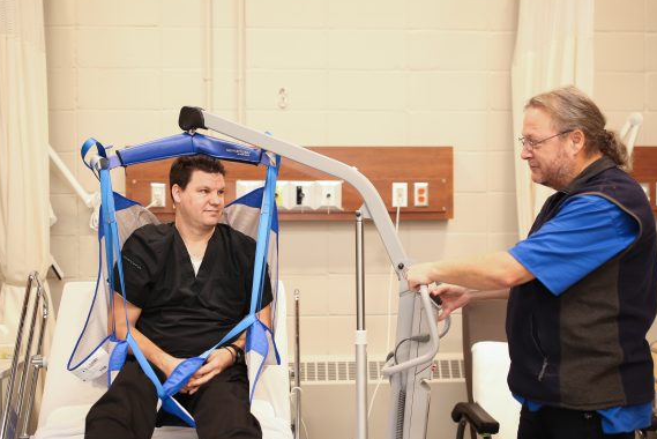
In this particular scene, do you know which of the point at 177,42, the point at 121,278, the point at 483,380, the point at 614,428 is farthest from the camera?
the point at 177,42

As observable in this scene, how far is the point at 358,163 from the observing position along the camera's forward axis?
11.3 feet

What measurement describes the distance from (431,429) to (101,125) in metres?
1.98

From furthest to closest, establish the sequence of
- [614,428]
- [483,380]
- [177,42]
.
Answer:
[177,42] > [483,380] > [614,428]

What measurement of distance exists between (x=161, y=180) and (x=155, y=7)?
775 millimetres

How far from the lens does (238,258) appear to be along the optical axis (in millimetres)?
2573

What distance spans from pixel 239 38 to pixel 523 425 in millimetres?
2141

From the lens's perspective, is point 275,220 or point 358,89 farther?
point 358,89

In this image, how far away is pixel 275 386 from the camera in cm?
264

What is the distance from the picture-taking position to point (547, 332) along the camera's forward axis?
1.92 metres

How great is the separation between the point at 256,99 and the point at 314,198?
514 mm

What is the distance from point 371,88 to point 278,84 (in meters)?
0.42

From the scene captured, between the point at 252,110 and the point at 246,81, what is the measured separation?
131mm

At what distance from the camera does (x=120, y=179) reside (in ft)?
11.2

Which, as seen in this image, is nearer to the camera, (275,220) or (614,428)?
(614,428)

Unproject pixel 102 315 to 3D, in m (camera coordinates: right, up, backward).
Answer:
(-0.74, -0.32, -2.53)

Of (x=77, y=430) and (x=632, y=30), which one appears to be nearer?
(x=77, y=430)

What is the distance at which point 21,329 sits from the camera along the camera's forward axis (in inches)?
104

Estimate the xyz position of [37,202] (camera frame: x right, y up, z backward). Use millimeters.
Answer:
(-1187, 68, -3146)

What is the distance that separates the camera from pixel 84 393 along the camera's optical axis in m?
2.58

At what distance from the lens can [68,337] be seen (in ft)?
8.74

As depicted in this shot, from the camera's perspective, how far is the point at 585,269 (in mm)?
1845

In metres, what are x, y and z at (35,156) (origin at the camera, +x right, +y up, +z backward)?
(-1.19, 0.26, -3.14)
